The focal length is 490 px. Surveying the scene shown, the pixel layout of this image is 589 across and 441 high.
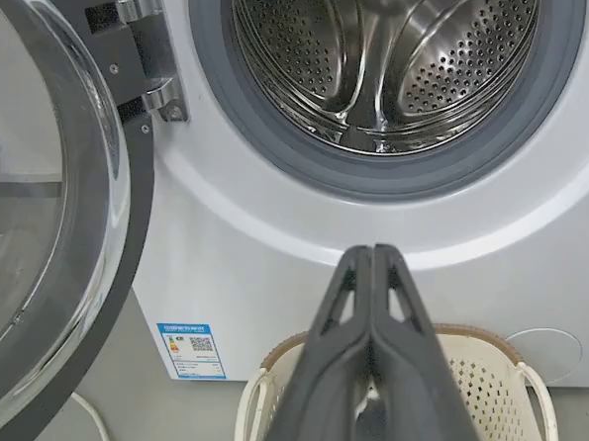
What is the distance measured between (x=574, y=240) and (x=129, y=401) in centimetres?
63.6

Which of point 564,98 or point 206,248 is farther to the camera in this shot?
point 206,248

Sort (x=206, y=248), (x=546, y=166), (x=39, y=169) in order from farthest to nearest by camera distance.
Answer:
(x=206, y=248) > (x=546, y=166) > (x=39, y=169)

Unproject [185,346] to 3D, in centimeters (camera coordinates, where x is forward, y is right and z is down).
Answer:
(66.4, -14.1, 16.7)

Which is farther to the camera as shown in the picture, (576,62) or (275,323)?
(275,323)

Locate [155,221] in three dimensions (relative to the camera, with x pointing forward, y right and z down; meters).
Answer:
(0.552, -0.147, 0.003)

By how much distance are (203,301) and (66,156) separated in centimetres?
27.6

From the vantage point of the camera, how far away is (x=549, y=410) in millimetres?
419

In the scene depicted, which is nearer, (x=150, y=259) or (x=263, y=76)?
(x=263, y=76)

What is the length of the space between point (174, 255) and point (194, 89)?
0.193 metres

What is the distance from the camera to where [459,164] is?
0.464 metres

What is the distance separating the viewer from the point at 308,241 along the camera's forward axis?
0.549m

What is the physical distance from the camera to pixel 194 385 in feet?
2.409

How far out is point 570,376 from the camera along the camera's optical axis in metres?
0.577

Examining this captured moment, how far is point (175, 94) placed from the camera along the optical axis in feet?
1.569

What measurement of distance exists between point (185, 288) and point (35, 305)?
227 millimetres

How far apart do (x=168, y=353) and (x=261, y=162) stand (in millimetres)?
319

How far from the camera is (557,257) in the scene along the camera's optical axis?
47.7 centimetres

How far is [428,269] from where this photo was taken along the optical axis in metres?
0.519

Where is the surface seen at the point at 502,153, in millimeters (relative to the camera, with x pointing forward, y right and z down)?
(449, 202, -66)

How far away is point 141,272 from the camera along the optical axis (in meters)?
0.597

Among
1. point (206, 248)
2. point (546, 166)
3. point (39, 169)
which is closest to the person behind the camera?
point (39, 169)

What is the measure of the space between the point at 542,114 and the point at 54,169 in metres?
0.407
